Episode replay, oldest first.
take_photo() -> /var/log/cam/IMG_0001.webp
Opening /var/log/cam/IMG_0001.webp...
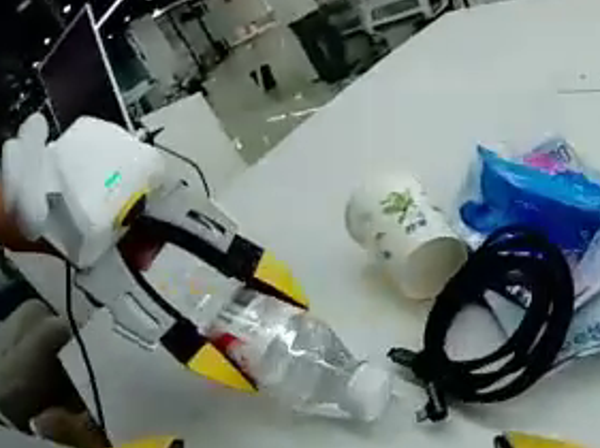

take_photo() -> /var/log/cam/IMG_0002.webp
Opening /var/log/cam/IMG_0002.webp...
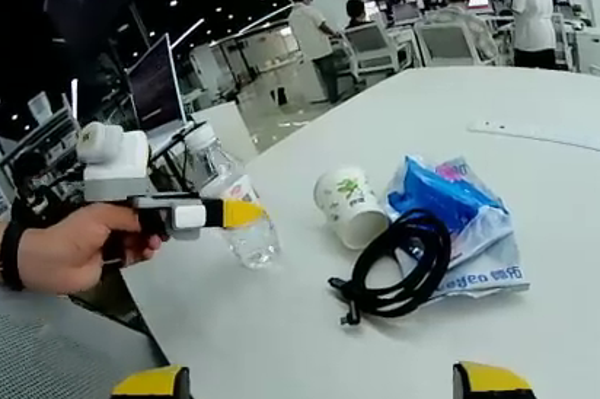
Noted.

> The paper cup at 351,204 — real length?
3.6 inches end to end.
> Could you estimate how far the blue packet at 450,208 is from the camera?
The blue packet at 450,208 sits about 10.9 inches away.
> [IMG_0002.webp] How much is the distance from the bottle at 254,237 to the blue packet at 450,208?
Around 7.9 inches, point to point.
